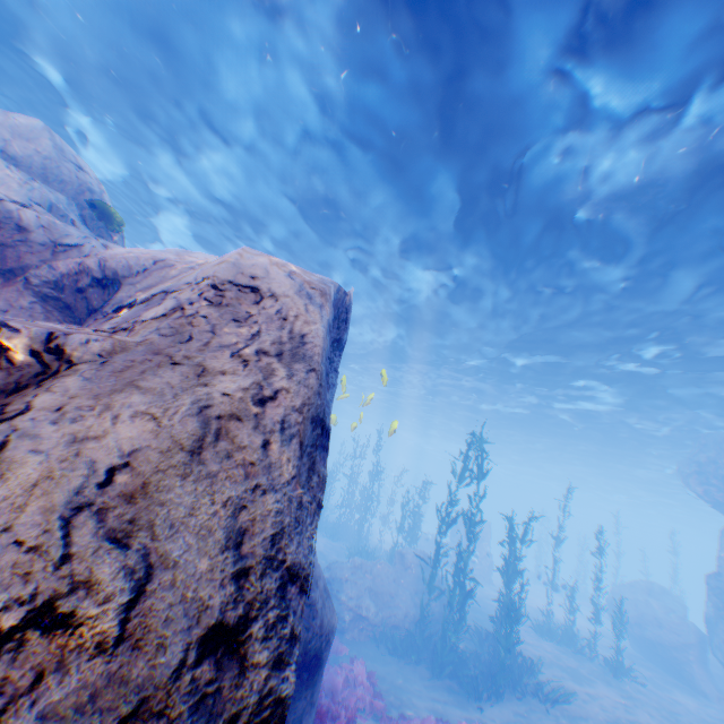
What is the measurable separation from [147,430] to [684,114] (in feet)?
35.6

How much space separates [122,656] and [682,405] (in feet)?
82.4

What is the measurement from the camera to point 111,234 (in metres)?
7.55

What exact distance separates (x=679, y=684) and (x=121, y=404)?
84.7 ft

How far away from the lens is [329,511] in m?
33.2

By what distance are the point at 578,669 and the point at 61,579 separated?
770 inches

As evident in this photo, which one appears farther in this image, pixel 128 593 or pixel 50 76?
pixel 50 76

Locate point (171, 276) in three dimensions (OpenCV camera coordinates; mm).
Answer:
(-2207, -989, 4191)

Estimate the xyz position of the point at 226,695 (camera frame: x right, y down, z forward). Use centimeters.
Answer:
(-54, 134, 146)

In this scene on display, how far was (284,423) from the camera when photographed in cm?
218

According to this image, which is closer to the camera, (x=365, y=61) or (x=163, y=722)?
(x=163, y=722)

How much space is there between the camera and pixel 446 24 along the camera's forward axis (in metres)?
7.19

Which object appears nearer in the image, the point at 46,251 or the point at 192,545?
the point at 192,545

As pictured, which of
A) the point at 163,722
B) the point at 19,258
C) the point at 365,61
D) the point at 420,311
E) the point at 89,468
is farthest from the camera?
the point at 420,311

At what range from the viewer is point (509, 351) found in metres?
19.4

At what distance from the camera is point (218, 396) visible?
6.71 ft

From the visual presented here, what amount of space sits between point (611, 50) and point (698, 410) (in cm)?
1965

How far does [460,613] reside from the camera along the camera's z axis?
12852 millimetres

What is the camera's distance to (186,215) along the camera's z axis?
1675 centimetres

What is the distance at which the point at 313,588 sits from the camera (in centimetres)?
493

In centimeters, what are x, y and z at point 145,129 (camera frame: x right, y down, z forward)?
(-744, -799, 1244)

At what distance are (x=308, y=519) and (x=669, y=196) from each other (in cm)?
1162

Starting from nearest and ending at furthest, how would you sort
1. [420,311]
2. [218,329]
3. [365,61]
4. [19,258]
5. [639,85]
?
1. [218,329]
2. [19,258]
3. [639,85]
4. [365,61]
5. [420,311]
